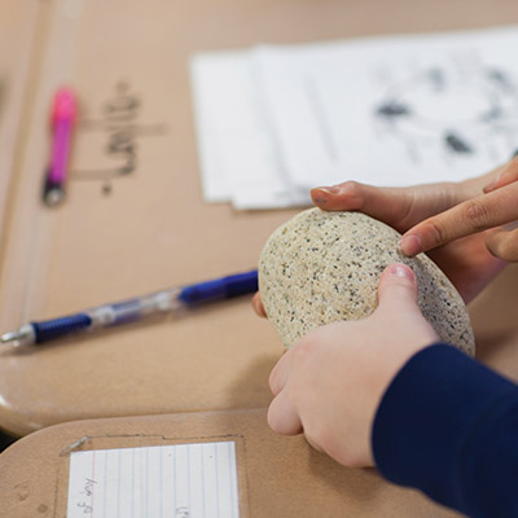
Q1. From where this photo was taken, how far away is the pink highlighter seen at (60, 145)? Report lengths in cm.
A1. 77.7

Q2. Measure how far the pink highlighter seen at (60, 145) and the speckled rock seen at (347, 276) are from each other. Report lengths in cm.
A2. 29.0

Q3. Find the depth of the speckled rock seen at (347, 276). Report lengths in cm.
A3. 57.1

